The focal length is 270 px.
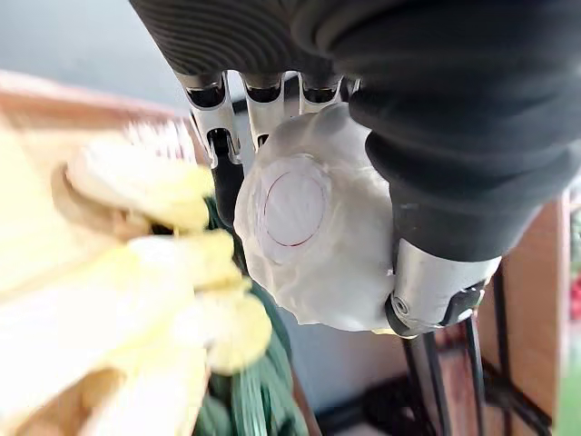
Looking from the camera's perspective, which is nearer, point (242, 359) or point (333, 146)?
point (333, 146)

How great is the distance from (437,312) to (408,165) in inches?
1.98

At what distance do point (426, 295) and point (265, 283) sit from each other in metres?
0.058

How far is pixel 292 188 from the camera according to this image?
9.8 centimetres

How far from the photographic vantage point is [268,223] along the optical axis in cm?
10.4

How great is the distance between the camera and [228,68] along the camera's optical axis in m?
0.089

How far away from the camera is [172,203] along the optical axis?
0.325 metres

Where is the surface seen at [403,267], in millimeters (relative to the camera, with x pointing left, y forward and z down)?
(-32, 83, 13)

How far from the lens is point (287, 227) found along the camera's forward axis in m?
0.099

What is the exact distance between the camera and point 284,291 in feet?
0.333

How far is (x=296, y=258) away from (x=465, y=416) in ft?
2.006

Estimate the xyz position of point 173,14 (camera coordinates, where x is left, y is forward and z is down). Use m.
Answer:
(0.032, 0.069, -0.053)

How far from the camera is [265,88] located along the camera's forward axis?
0.128m

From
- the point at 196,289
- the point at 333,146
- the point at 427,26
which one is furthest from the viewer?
the point at 196,289

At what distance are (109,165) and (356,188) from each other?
274mm

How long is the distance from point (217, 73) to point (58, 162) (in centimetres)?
25.6

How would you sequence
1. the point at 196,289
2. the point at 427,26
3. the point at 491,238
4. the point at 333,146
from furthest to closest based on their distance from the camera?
the point at 196,289 > the point at 333,146 > the point at 491,238 > the point at 427,26

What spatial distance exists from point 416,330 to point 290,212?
0.059 m

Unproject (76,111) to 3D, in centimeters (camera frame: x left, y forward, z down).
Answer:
(23.8, 29.3, -12.2)

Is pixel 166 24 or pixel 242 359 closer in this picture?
pixel 166 24

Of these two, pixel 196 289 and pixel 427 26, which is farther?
pixel 196 289

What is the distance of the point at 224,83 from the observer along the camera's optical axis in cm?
11.1

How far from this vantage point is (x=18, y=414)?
0.132 meters
